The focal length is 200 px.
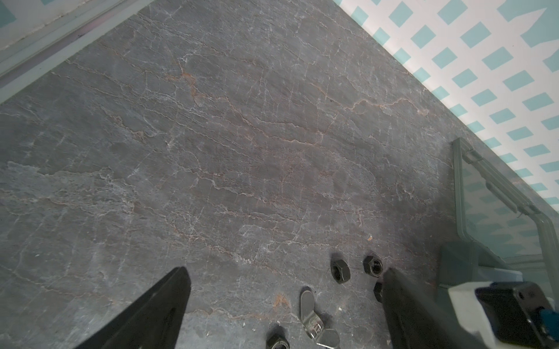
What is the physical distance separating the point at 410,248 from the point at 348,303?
126 millimetres

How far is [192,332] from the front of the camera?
17.3 cm

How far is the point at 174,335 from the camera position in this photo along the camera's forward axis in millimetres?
83

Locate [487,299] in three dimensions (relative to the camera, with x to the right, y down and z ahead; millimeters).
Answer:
(145, 87, 138)

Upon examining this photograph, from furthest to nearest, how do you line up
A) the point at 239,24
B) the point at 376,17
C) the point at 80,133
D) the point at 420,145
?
the point at 376,17
the point at 420,145
the point at 239,24
the point at 80,133

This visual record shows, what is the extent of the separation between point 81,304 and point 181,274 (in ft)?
0.438

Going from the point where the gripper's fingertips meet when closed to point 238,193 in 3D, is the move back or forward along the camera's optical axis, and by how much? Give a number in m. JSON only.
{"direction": "forward", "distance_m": 0.123}

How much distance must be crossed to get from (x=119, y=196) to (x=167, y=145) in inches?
2.39

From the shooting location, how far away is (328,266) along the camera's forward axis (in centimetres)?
23.3

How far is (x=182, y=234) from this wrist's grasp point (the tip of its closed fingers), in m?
0.136

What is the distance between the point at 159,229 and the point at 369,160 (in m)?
0.282

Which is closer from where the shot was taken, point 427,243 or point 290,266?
point 290,266

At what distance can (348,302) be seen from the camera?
0.757 feet

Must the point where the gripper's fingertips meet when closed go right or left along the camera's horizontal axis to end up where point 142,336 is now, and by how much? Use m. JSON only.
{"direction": "left", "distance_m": 0.051}

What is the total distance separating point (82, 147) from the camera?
0.178m

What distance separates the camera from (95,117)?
0.616 feet

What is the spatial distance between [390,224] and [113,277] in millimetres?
320

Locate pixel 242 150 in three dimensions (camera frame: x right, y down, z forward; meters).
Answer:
(-0.049, -0.020, 0.231)

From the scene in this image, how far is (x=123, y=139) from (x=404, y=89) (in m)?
0.446

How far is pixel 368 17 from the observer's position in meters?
0.396

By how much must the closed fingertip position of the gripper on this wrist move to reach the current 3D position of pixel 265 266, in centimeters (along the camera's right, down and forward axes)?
(-1.8, 4.7, 11.4)

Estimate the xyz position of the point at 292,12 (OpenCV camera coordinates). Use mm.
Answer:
(15, -240, 321)

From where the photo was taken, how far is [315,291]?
22.1cm

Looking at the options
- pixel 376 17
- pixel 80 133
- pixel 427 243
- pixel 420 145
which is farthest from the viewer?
pixel 376 17

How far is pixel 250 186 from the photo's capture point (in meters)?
0.224

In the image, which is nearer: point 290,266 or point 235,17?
point 290,266

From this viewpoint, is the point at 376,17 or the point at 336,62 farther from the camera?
the point at 376,17
